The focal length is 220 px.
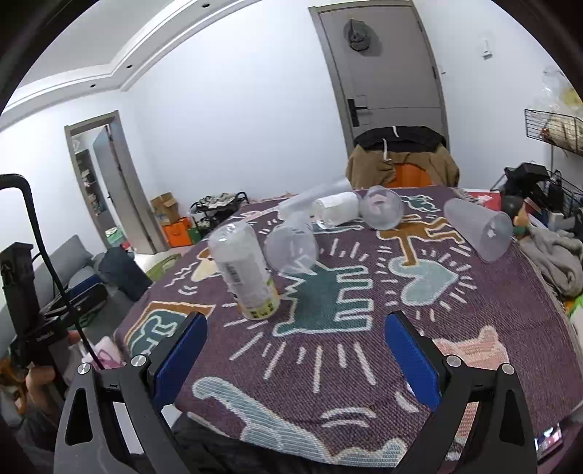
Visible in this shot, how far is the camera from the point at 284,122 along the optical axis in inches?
65.38

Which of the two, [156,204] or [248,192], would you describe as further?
[156,204]

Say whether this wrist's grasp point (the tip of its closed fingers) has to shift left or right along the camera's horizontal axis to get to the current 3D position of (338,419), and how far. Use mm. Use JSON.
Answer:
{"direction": "right", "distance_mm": 40}

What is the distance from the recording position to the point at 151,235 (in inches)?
102.31

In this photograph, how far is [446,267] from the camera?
0.290 m

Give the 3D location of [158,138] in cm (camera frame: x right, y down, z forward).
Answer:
(-157.4, -129.5, 200.8)

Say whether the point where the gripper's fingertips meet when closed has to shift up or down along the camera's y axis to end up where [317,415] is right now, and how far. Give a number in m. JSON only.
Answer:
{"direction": "down", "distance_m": 0.120}

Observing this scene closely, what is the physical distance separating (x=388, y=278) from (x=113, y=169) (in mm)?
3294

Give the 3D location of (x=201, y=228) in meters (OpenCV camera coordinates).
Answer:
(-0.988, -0.239, 2.241)

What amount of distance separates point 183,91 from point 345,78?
5.186ft

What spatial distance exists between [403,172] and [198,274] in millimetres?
1044

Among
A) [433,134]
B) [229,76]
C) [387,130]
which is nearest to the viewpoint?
[433,134]

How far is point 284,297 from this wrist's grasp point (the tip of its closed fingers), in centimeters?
20.8

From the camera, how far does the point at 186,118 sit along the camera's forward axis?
181.5cm

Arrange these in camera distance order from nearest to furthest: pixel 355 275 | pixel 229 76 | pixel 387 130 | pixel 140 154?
pixel 355 275, pixel 387 130, pixel 229 76, pixel 140 154

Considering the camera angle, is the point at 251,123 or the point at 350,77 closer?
the point at 350,77

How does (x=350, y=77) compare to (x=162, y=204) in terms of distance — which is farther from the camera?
(x=162, y=204)

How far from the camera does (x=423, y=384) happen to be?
0.209ft

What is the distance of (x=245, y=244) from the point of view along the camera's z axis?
26.0 centimetres

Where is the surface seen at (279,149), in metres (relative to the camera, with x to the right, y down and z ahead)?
(-0.133, -0.878, 1.804)

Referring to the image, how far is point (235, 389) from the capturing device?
0.213m

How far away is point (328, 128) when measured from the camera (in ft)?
5.232

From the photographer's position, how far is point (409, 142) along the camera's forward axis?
3.025 ft

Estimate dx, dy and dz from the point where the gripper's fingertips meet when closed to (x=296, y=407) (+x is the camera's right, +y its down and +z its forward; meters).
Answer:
(0.000, 0.120, 0.055)

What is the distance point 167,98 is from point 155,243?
6.165ft

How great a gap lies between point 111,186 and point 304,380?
11.420ft

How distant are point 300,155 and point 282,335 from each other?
177.4 centimetres
